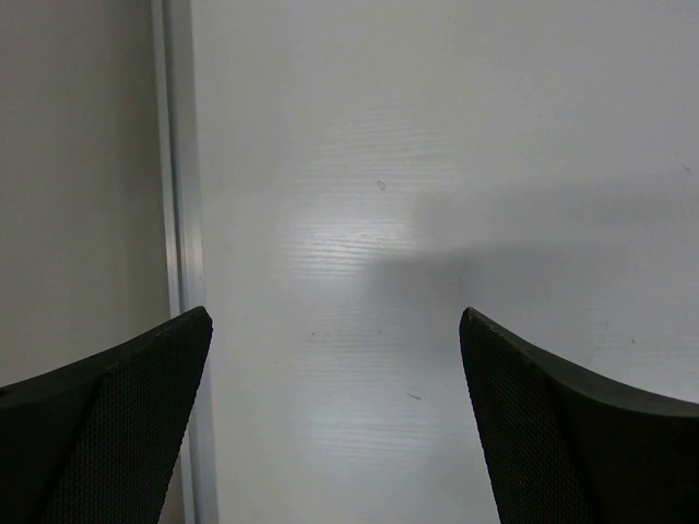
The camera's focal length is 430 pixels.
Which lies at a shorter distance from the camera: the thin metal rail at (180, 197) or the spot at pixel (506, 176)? the spot at pixel (506, 176)
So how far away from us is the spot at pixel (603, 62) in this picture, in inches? 11.8 in
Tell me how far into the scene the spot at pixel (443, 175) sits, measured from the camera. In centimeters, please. 32.5 cm
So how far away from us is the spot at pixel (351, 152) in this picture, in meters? 0.337 m
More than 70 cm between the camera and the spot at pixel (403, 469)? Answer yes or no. no
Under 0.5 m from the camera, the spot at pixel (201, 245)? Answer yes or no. yes
